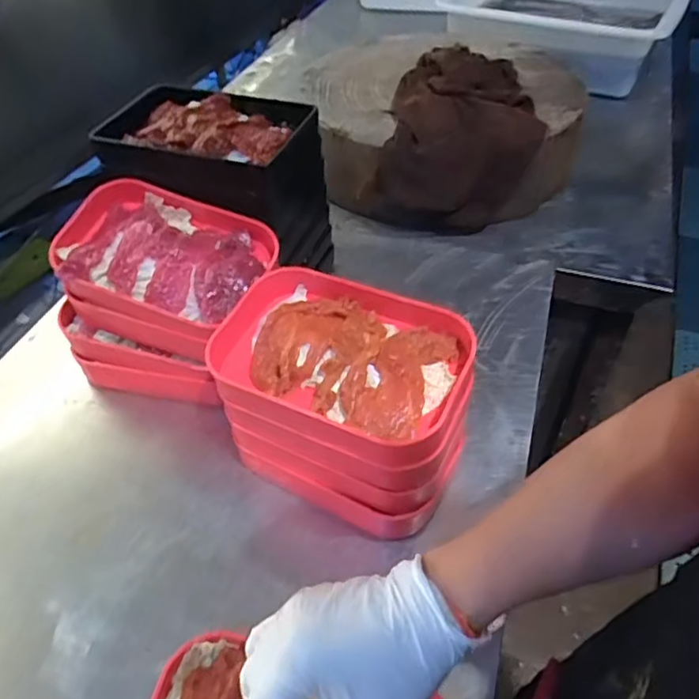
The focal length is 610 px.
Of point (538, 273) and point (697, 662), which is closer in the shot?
point (697, 662)

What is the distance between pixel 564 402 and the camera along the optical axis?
0.896 m

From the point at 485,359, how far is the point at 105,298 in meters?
0.364

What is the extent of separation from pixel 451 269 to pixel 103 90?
1.342m

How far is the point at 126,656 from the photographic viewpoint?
0.432 m

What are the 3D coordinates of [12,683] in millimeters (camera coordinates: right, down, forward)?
(-236, 234, 427)

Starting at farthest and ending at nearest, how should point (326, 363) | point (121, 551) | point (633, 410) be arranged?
point (121, 551) > point (326, 363) > point (633, 410)

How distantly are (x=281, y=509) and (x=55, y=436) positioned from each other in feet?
0.800

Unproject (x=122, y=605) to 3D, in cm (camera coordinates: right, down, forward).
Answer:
(-17.1, 19.3, 45.9)

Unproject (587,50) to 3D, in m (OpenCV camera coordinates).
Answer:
(0.359, -0.452, 0.920)

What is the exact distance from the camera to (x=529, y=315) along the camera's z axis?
0.658 metres

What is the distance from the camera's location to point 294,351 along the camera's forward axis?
45.8cm

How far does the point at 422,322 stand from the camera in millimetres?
473

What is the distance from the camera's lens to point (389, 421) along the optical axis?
42.4cm

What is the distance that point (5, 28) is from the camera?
59.75 inches

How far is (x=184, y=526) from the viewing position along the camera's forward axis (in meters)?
0.501

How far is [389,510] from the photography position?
1.508 ft

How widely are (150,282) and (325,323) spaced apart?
0.545 ft

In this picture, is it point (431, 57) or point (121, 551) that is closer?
point (121, 551)

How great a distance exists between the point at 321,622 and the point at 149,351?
13.55 inches

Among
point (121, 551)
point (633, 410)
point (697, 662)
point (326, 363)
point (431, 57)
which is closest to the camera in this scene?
point (697, 662)

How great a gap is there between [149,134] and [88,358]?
22.2 cm
